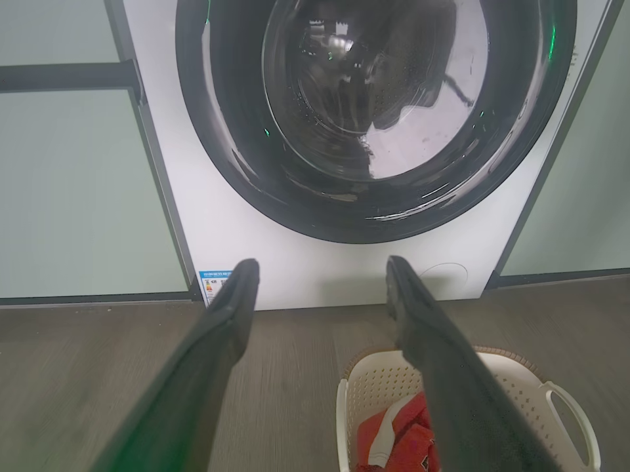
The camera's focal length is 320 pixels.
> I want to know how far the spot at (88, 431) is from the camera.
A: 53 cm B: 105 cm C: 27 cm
A
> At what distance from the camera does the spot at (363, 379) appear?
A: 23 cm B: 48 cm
B
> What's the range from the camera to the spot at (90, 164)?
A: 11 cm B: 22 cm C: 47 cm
C
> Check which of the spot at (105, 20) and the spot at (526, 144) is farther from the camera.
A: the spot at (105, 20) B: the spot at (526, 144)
B
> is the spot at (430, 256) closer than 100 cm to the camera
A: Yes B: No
A
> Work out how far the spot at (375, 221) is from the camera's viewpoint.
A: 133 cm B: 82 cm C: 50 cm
C
